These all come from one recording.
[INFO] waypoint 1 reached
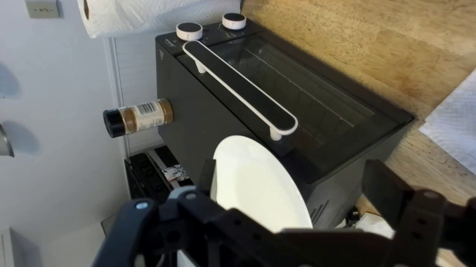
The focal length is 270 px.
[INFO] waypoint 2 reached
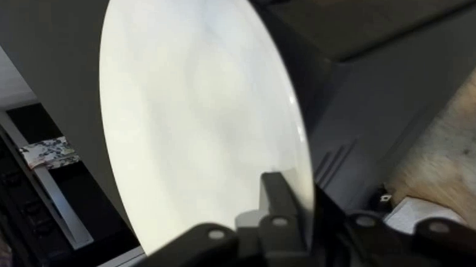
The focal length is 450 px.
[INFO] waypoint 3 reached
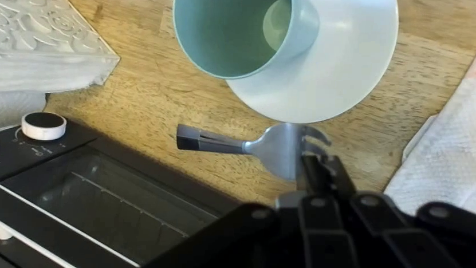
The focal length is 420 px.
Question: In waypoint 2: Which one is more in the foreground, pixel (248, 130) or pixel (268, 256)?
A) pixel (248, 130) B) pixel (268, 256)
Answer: B

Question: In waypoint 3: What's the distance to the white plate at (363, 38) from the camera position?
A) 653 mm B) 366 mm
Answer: B

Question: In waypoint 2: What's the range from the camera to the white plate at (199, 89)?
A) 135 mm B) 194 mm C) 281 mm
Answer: B

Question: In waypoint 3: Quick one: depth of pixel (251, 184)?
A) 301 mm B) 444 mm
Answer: B

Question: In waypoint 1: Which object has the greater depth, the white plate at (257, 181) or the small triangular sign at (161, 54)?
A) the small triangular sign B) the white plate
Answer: A

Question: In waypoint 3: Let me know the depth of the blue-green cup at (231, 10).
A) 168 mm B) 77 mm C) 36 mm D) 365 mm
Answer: D

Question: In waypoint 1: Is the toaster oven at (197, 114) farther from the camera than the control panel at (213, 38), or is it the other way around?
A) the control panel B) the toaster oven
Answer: A

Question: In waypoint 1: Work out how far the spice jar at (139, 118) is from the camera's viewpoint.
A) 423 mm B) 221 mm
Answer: A

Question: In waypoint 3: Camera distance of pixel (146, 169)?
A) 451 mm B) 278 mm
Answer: A

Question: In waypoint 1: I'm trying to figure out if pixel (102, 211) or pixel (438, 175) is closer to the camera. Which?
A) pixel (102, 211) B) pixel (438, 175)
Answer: B

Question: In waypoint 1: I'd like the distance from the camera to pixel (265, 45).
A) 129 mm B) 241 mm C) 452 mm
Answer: C

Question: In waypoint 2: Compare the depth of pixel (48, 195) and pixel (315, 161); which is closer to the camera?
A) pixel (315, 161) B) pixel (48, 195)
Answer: A

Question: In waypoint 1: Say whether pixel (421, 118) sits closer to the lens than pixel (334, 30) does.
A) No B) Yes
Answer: B

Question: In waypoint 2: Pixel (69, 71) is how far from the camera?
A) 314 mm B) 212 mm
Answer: A

